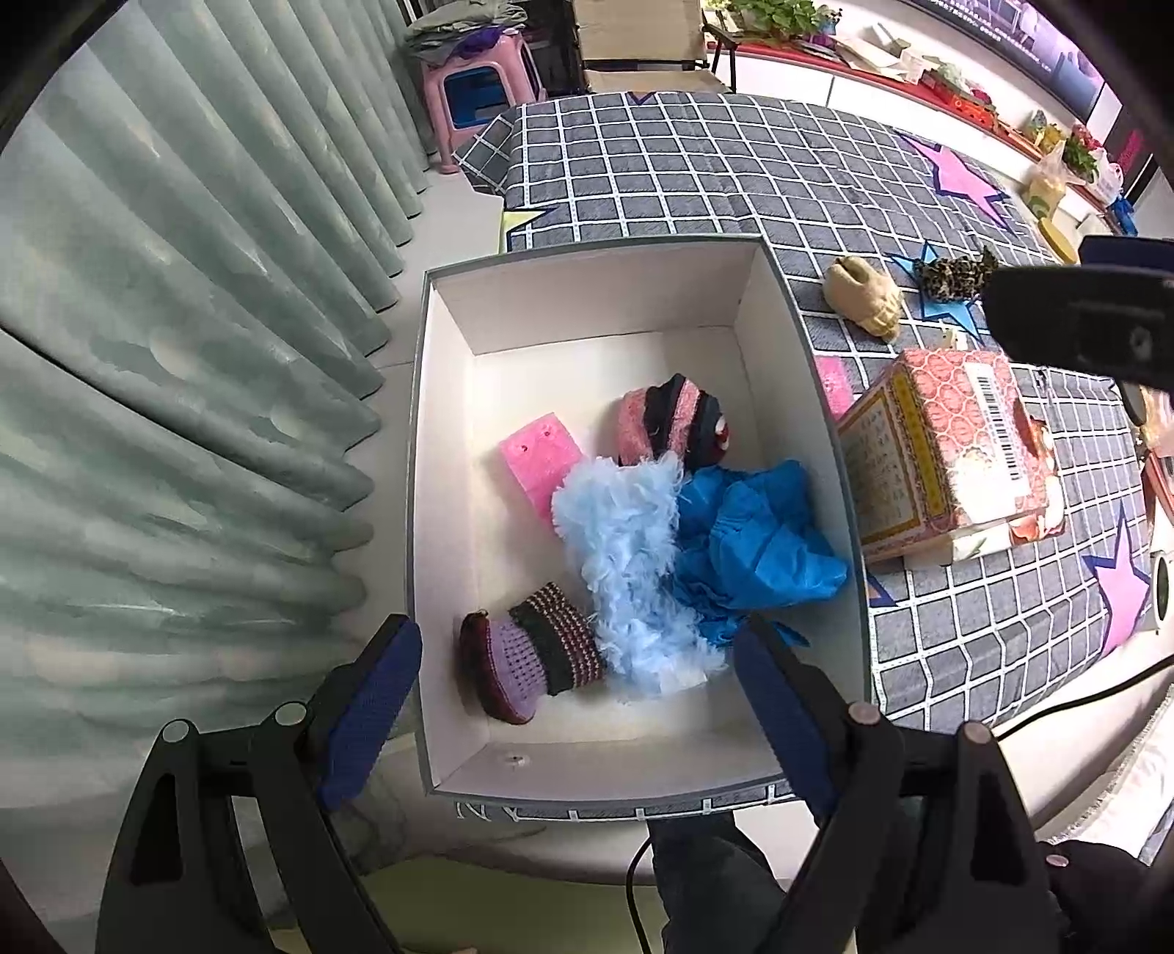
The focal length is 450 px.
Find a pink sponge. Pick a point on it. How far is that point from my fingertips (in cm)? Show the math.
Where the fingertips would meet: pixel (574, 617), depth ≈ 13.1 cm
Pink sponge: pixel (540, 455), depth ≈ 27.8 cm
Forward = object depth - fingertip depth = 27.8 - 13.1 = 14.7 cm
Right of the fingertips ≈ -2.1 cm
Down from the fingertips ≈ -6.3 cm
Straight-line distance = √(forward² + right² + down²) = √(14.7² + (-2.1)² + (-6.3)²) = 16.1 cm
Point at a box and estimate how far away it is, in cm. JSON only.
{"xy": [523, 336], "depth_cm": 30.6}
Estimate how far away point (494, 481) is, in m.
0.29
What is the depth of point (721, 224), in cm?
33.7
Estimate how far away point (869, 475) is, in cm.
18.5
